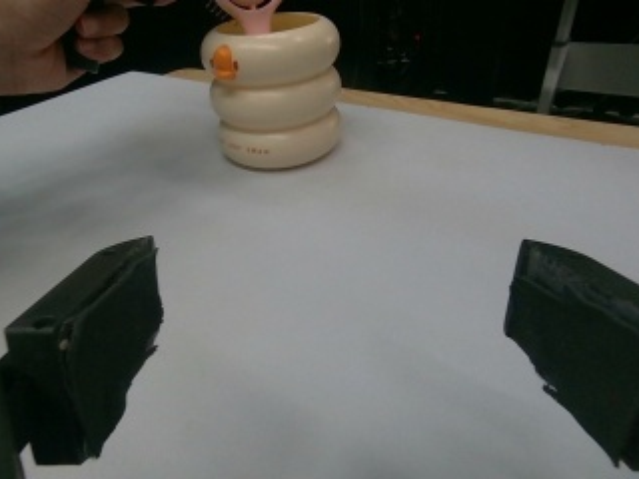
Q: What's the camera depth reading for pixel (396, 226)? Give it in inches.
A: 10.6 inches
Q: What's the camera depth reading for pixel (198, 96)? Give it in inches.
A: 19.8 inches
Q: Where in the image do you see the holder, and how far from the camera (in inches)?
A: (274, 90), 11.8 inches
